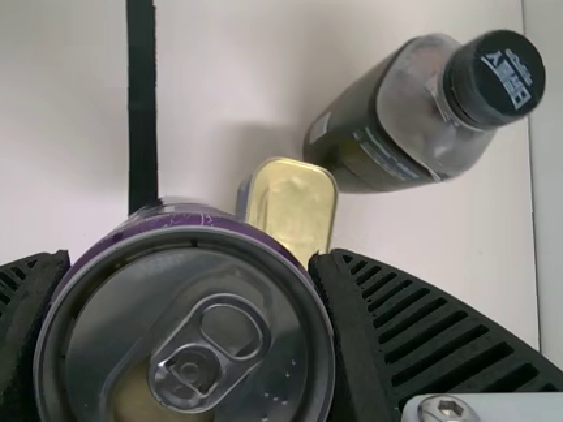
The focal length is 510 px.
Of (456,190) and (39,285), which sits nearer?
(39,285)

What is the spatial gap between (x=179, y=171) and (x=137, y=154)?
0.030m

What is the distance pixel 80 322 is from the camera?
0.291 ft

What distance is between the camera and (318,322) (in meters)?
0.096

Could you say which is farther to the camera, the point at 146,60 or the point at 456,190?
the point at 456,190

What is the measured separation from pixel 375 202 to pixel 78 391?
0.321 meters

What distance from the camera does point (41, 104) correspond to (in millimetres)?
318

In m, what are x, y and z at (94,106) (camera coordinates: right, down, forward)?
(-0.123, -0.069, 0.329)

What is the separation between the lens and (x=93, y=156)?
0.326m

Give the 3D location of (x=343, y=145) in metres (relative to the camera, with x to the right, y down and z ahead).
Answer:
(0.035, -0.038, 0.302)

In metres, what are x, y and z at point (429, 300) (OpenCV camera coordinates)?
(0.027, 0.016, 0.096)

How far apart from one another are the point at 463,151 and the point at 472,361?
7.75 inches

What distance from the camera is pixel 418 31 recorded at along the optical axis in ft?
1.362

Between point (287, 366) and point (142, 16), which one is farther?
point (142, 16)

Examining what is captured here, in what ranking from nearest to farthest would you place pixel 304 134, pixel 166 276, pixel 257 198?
1. pixel 166 276
2. pixel 257 198
3. pixel 304 134

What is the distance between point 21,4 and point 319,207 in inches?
9.16

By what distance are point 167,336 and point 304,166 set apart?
23.9 centimetres

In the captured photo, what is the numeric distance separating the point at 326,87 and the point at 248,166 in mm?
85

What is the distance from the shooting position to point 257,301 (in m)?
0.094

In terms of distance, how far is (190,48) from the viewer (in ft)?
1.162

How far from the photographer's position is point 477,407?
0.222ft

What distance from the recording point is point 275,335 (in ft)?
0.312

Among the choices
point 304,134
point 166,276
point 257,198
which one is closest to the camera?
point 166,276
